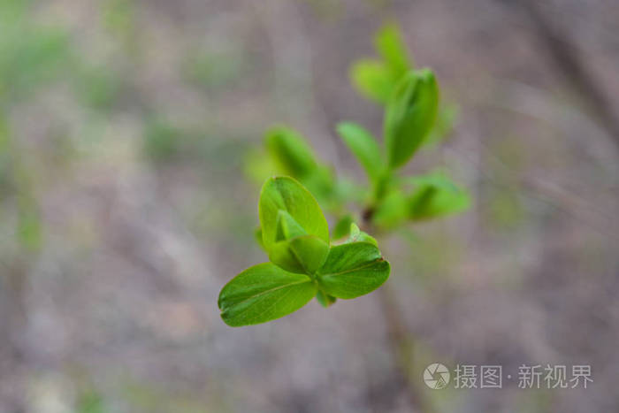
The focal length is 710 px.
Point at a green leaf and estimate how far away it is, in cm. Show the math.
Location: (410, 115)
Edges: (393, 167), (425, 69)
Size in pixels = √((425 − 393)² + (167 − 69)²) = 103 px
True size ≈ 2.4 cm
Depth = focal length × true size / size in pixels = 710 × 2.4 / 103 = 16.5 cm
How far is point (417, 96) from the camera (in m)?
0.161
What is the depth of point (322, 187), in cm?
18.3
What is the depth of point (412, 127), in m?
0.162
